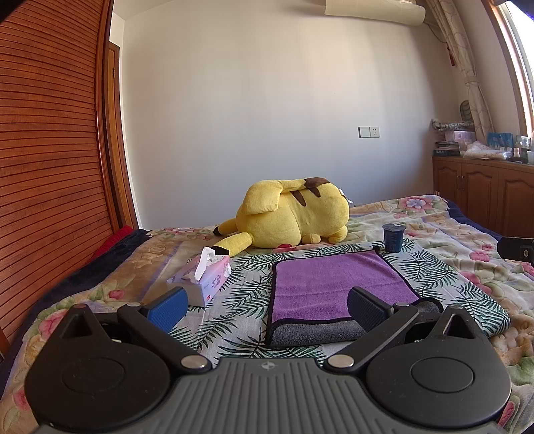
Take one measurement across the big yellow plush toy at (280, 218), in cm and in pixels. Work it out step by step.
True size ≈ 20.6 cm
Endpoints: (276, 180), (284, 243)
Apparent size = √((284 − 276)² + (243 − 180)²) = 64 px
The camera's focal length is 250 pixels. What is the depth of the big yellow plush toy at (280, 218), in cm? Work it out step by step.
Depth = focal length × true size / apparent size = 250 × 20.6 / 64 = 80.5 cm
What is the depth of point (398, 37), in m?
1.36
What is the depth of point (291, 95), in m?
1.57
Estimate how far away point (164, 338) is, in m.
0.07
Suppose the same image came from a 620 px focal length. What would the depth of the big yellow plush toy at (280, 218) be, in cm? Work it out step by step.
Depth = focal length × true size / apparent size = 620 × 20.6 / 64 = 199.6 cm
